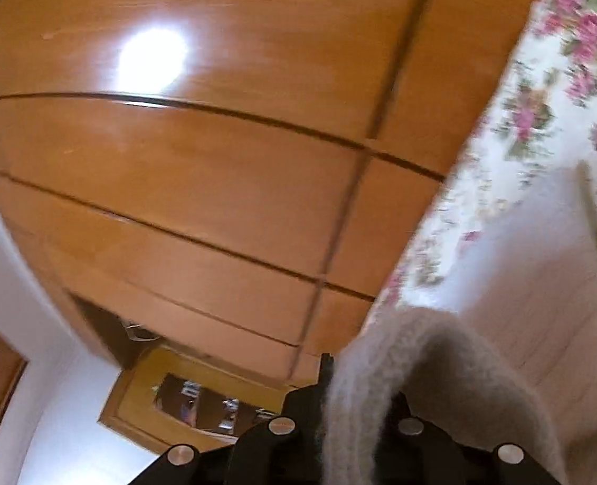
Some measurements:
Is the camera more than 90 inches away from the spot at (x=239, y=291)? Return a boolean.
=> false
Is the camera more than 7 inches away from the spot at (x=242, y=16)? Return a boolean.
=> true
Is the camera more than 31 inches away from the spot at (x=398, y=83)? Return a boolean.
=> false
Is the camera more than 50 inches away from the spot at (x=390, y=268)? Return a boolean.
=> false
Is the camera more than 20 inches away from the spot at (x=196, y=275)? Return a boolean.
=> true
